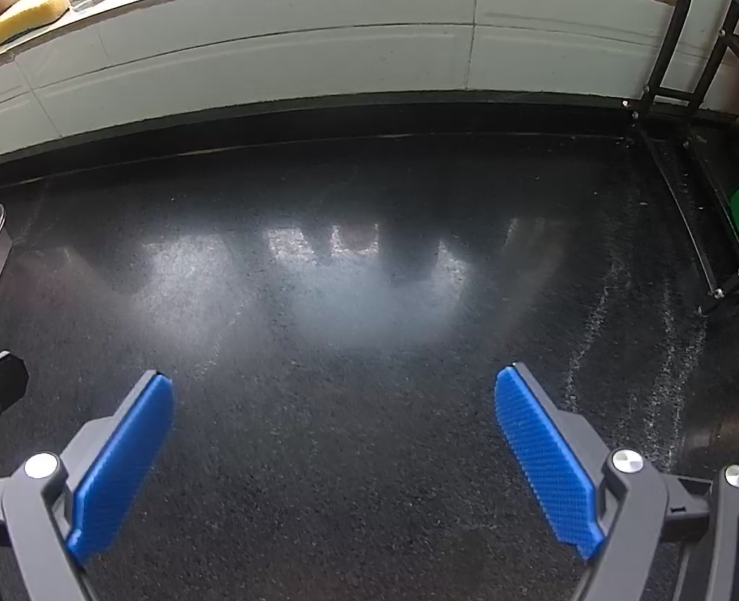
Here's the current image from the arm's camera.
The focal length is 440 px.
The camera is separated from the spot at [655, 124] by 375 mm.
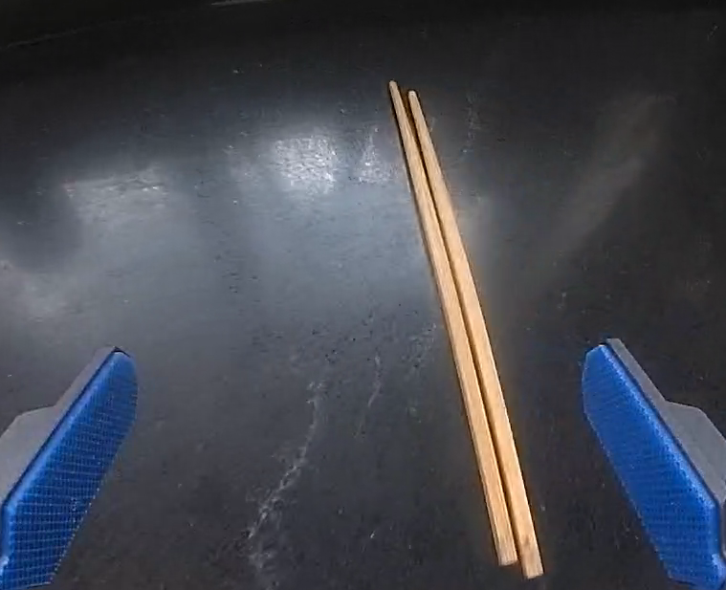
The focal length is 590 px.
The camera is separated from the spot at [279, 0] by 330 mm.
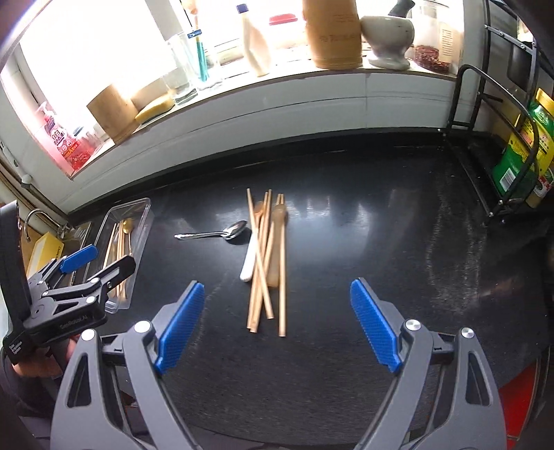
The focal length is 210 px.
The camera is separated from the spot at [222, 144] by 427 mm.
